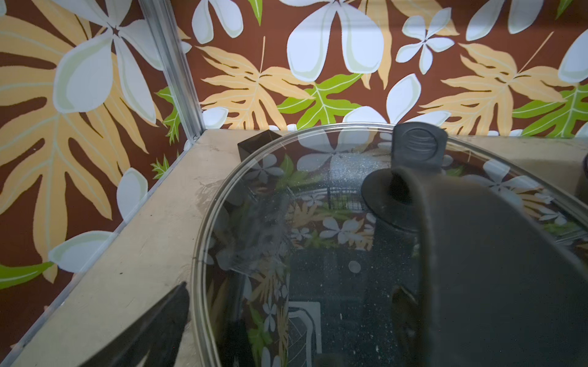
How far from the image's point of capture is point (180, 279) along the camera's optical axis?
0.736 ft

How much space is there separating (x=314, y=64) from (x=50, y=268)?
49.4cm

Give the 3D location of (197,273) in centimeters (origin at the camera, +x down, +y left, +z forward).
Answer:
(5.6, 6.1, 13.2)

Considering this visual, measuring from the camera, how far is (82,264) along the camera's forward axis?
280mm

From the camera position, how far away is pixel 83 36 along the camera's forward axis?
0.882 ft

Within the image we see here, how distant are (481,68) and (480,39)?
0.171 ft

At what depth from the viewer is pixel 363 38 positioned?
0.385 metres

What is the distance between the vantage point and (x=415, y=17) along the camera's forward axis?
35.9cm

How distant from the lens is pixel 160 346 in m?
0.076

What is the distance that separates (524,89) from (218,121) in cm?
65.8

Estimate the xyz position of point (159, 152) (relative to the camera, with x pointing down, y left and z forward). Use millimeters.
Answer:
(-53, 269, 416)

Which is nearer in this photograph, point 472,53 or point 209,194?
point 209,194

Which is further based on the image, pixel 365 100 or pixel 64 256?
pixel 365 100

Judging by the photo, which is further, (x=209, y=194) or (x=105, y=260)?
(x=209, y=194)

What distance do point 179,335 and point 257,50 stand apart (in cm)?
44.8

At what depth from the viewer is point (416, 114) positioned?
460 millimetres

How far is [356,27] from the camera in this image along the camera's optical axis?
37.6cm

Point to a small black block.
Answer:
(258, 144)
